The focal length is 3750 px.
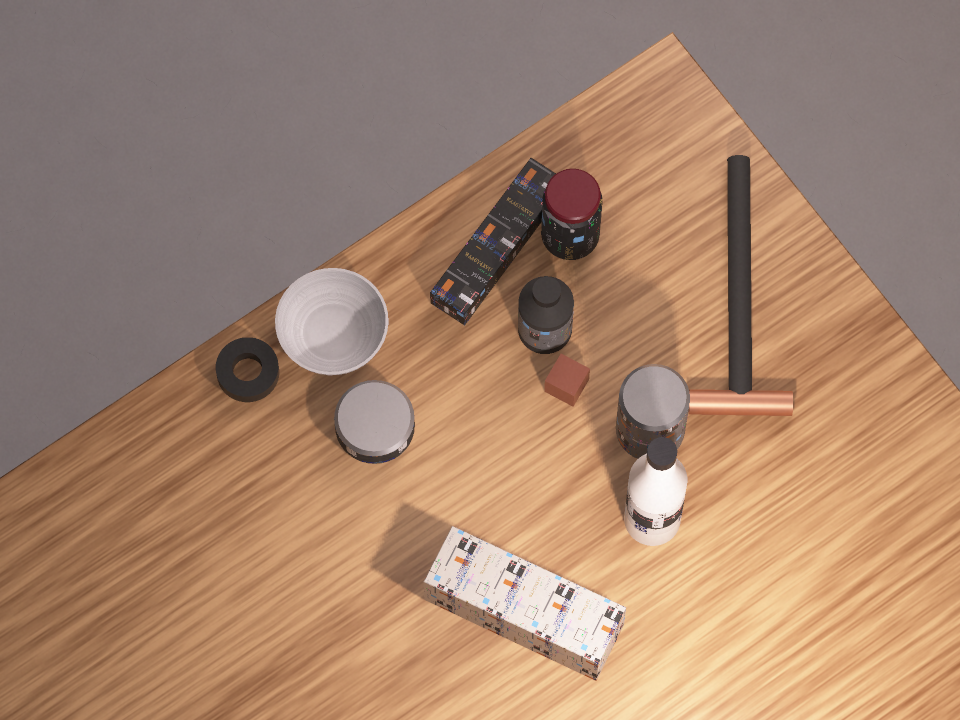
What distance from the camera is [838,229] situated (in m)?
4.962

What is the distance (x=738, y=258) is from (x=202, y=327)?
42.89 inches

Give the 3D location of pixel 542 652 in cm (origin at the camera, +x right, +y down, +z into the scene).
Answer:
(6.5, 30.5, 390.7)

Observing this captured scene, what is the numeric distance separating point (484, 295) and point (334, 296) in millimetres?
162

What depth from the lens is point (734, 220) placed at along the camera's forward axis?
159.65 inches

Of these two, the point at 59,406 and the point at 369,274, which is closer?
the point at 369,274

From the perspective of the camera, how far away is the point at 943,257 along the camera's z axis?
494.9 cm

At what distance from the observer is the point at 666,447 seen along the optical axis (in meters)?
3.752

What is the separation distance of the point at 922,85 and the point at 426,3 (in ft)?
2.220

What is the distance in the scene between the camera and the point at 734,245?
4046 millimetres

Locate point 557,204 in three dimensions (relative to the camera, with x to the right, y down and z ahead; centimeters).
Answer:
(8.2, -16.4, 395.8)

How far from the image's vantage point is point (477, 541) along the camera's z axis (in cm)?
388.7

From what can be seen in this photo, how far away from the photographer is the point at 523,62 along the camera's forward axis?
16.542 feet

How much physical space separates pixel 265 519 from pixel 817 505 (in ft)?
1.919

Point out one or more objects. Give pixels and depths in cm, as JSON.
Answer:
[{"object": "can", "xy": [374, 421], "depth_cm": 396.8}, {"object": "box", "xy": [524, 603], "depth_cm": 386.5}]

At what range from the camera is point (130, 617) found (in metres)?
3.933

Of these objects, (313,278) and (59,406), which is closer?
(313,278)

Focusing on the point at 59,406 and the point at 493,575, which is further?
the point at 59,406
